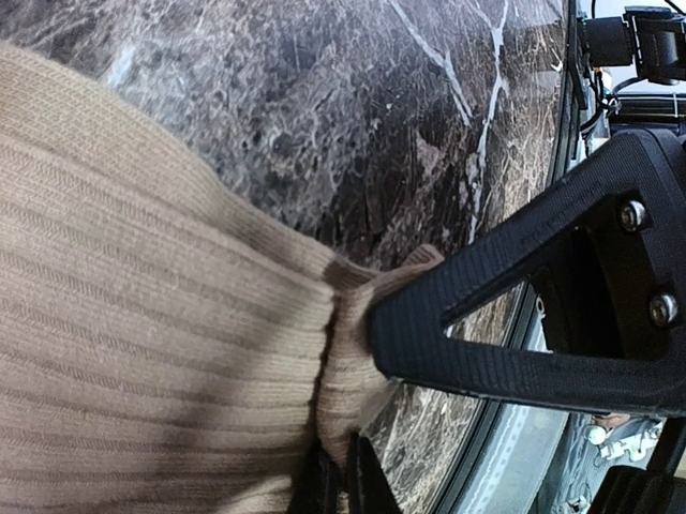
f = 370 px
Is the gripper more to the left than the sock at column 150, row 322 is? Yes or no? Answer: No.
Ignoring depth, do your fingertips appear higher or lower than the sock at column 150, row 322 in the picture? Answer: Lower.
